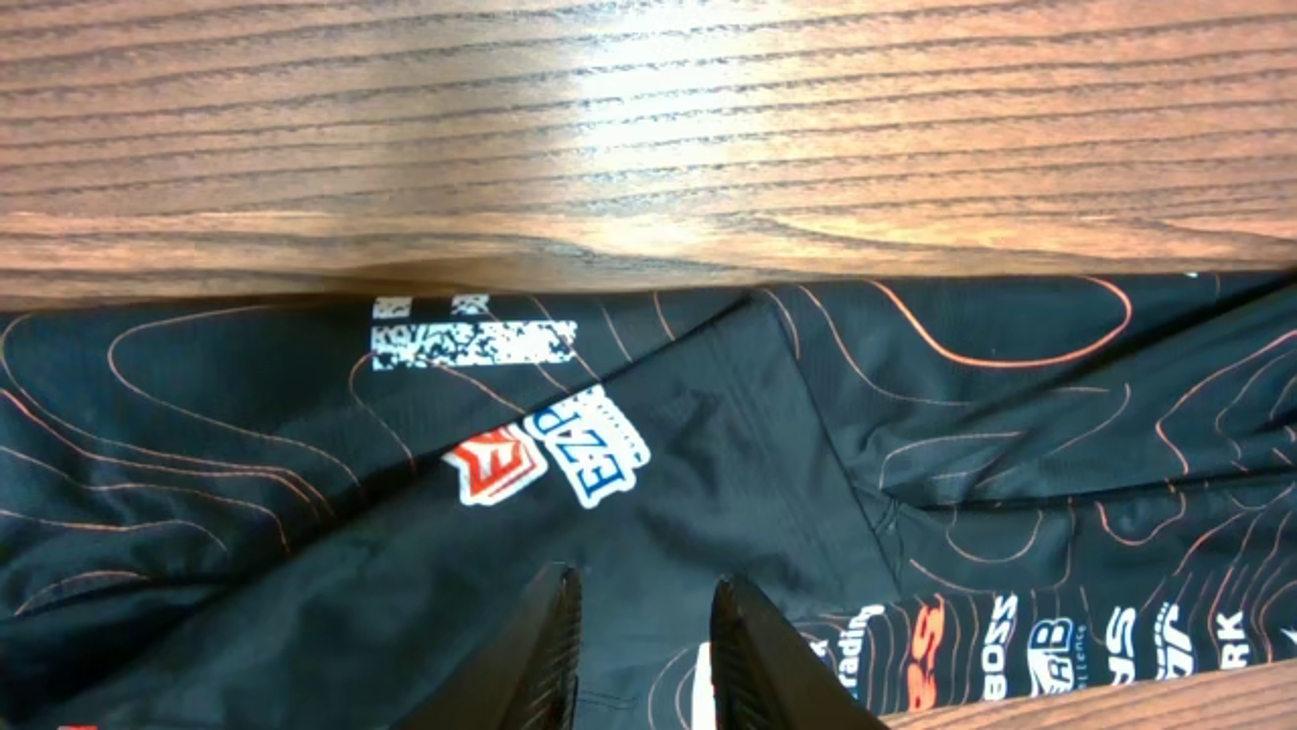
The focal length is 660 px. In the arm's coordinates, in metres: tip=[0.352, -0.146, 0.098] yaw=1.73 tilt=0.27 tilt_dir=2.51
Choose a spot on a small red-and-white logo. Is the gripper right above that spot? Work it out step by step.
Small red-and-white logo: pixel (497, 459)
Spot straight below the gripper: (584, 406)
Gap right in the image ≈ -0.024 m
Gap up in the image ≈ -0.015 m
Image right, in the arm's axes = (cos(yaw), sin(yaw)) = (cos(1.73), sin(1.73)) = (-0.159, 0.987)
Image up, in the arm's axes = (-sin(yaw), cos(yaw)) = (-0.987, -0.159)
Move = gap right × image right + gap up × image up = -0.024 × (-0.159, 0.987) + (-0.015) × (-0.987, -0.159) = (0.019, -0.021) m
New position = tip + move = (0.352, -0.146) + (0.019, -0.021) = (0.371, -0.167) m
Distance to move = √(0.019² + (-0.021)²) = 0.028 m
Lined up (within 0.02 m)? 0.028 ≥ 0.02, so no
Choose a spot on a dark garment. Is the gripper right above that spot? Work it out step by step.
Dark garment: pixel (975, 457)
Spot straight below the gripper: (584, 406)
Gap right in the image ≈ 0.129 m
Gap up in the image ≈ -0.026 m
Image right, in the arm's axes = (cos(yaw), sin(yaw)) = (cos(1.73), sin(1.73)) = (-0.159, 0.987)
Image up, in the arm's axes = (-sin(yaw), cos(yaw)) = (-0.987, -0.159)
Move = gap right × image right + gap up × image up = 0.129 × (-0.159, 0.987) + (-0.026) × (-0.987, -0.159) = (0.005, 0.131) m
New position = tip + move = (0.352, -0.146) + (0.005, 0.131) = (0.357, -0.015) m
Distance to move = √(0.005² + 0.131²) = 0.131 m
Lined up (within 0.02 m)? 0.131 ≥ 0.02, so no
